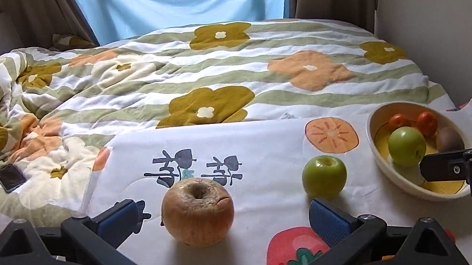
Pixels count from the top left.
> Which sits closer to the camera, the yellow bowl or the flowered quilt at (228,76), in this frame? Tell me briefly.
The closer one is the yellow bowl.
> Jaw opening for the wrinkled red apple at (197,213)? Tell me briefly.
Around 7.1 cm, I'd say.
> Between the phone at (10,177) and the wrinkled red apple at (197,213), what's the distance? Tell me briefly.
My estimate is 74.1 cm.
> I need to know which is nearer the camera, the loose green apple at (324,176) or the wrinkled red apple at (197,213). Tell me briefly.
I'd say the wrinkled red apple.
> Camera-to-printed cloth range? Tell me briefly.
Estimated at 38.3 cm.
